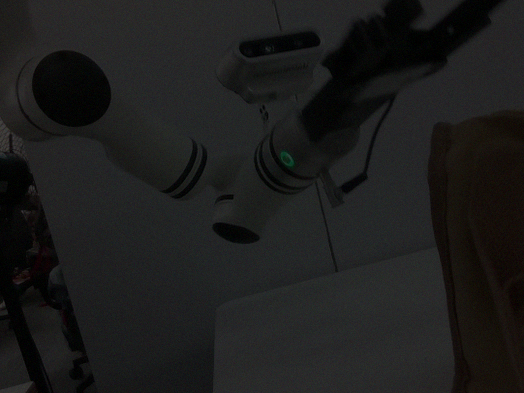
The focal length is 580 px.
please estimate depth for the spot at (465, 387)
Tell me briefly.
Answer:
Estimated at 35 centimeters.
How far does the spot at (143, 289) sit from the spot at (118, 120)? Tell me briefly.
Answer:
Around 43 centimeters.
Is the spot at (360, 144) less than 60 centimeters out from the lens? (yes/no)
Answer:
no
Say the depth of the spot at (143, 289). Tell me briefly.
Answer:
It's about 88 centimeters away.
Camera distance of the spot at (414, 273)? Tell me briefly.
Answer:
About 79 centimeters.
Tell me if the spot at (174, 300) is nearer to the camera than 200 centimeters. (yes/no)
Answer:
yes
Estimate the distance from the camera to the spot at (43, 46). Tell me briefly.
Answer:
50 centimeters or so.
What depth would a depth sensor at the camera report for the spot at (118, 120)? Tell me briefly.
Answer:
Somewhere near 50 centimeters.
